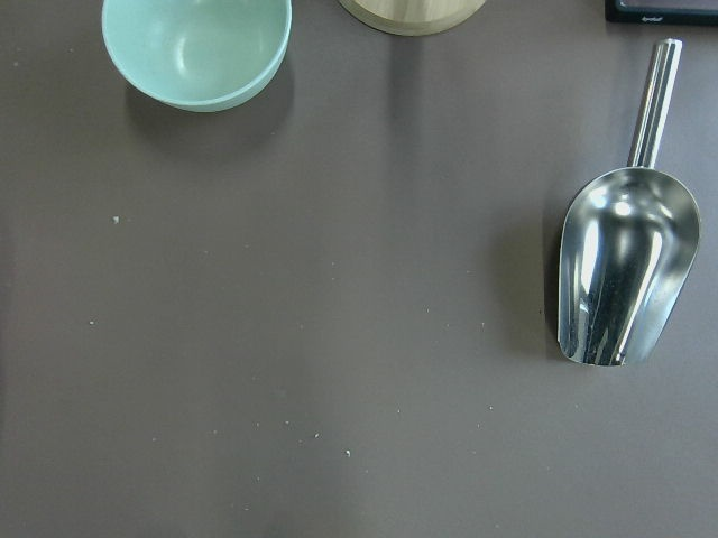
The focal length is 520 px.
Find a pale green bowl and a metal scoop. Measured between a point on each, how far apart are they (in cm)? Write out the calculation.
Pale green bowl: at (198, 55), depth ≈ 41.1 cm
Metal scoop: at (632, 224), depth ≈ 38.2 cm
Offset across the image ≈ 35.6 cm
Depth offset = 41.1 − 38.2 = 2.9 cm
Distance = √(offset across the image² + depth offset²) = √(35.6² + 2.9²) = 35.7 cm
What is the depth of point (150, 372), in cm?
39.8
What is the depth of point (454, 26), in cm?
42.6
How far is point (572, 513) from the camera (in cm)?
38.9
